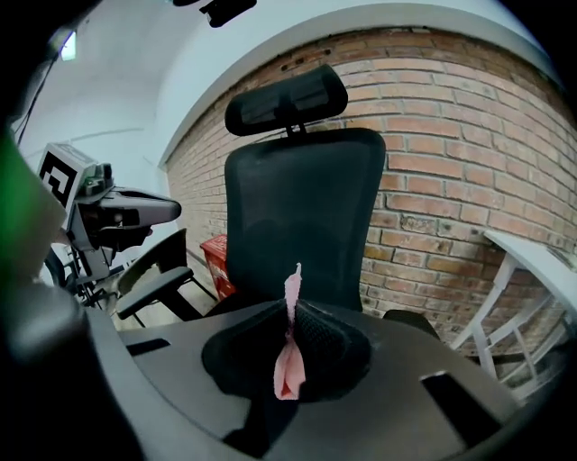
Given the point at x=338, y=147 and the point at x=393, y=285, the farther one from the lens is the point at x=393, y=285.
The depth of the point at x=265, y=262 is forty-five centimetres.
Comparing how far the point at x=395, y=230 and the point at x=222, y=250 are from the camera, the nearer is the point at x=395, y=230.
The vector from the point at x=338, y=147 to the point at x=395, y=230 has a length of thirty-four centimetres.
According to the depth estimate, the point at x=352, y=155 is thirty-three centimetres from the camera.
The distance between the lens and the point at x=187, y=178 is one hundred thirty-one centimetres.
